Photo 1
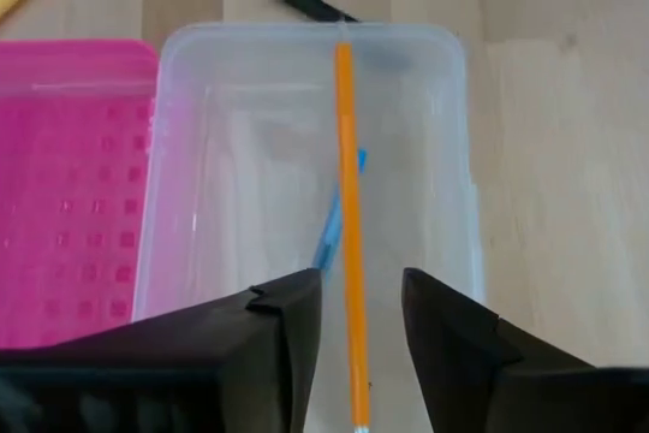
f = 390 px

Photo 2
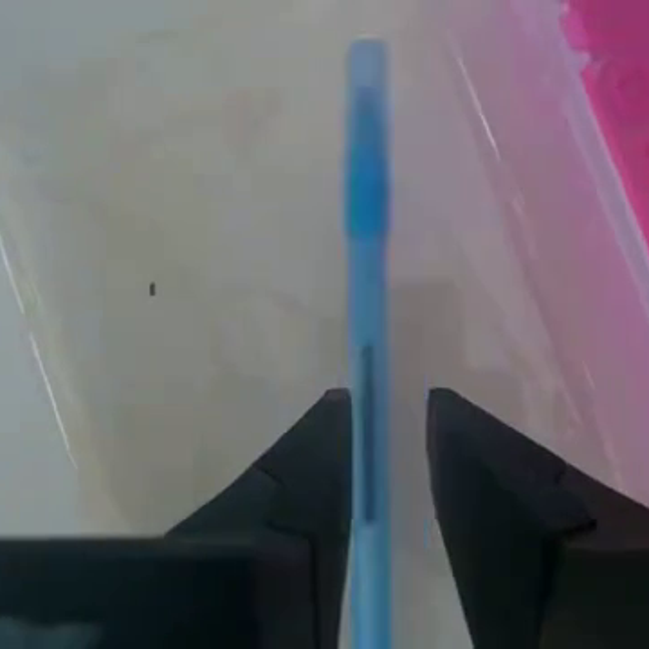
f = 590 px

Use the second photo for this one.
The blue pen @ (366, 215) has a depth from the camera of 13 cm.
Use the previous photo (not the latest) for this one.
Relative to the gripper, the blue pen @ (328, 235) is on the left.
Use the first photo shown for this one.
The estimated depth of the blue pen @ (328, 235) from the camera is 18 cm.
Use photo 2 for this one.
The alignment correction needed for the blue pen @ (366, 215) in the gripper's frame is 0 cm left and 3 cm up.
